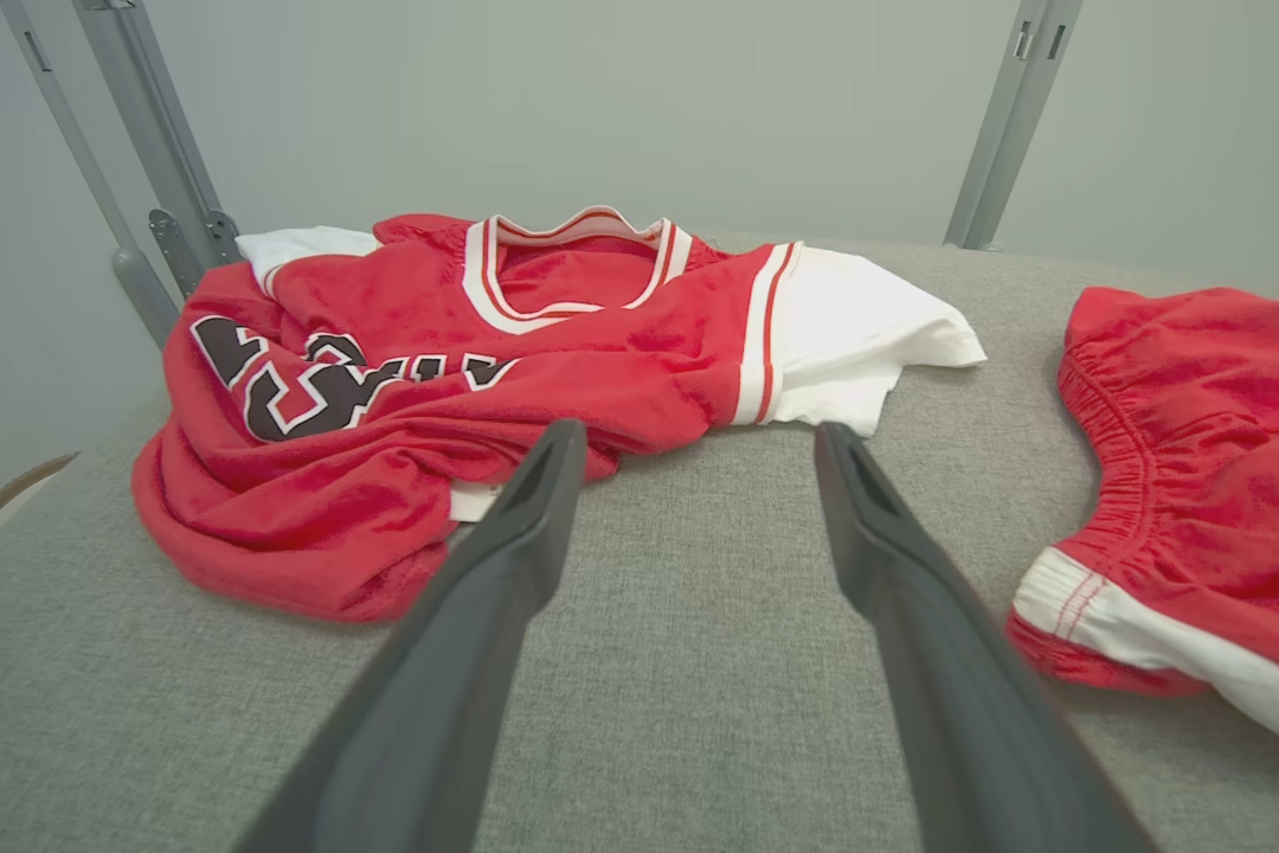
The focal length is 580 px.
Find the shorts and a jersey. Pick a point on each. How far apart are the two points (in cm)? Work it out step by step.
Shorts: pixel (1249, 473), depth ≈ 16.8 cm
Jersey: pixel (421, 391), depth ≈ 19.8 cm
Difference in the image plane ≈ 26.5 cm
Depth difference = 19.8 - 16.8 = 3.0 cm
Straight-line distance = √(difference in the image plane² + depth difference²) = √(26.5² + 3.0²) = 26.7 cm
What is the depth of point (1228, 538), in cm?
15.7
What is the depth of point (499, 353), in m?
0.225
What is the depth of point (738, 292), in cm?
27.7
